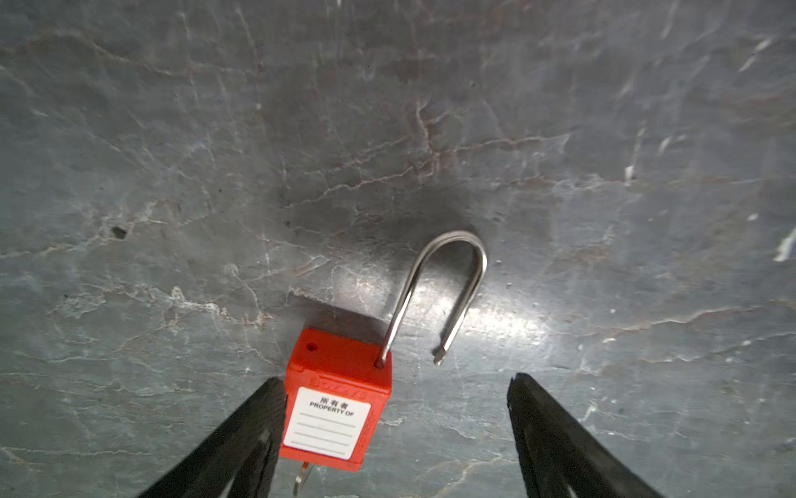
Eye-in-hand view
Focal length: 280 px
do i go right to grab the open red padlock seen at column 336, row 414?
no
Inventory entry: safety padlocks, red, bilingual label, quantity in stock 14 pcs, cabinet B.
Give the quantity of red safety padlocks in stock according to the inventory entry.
14 pcs
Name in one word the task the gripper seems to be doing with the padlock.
grasping
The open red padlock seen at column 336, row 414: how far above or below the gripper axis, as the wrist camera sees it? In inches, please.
0.6 in down
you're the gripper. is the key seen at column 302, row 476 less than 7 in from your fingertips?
yes
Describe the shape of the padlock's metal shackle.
The shackle is a long, narrow U shape, like an upside-down hook.
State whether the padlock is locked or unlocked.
unlocked, shackle open
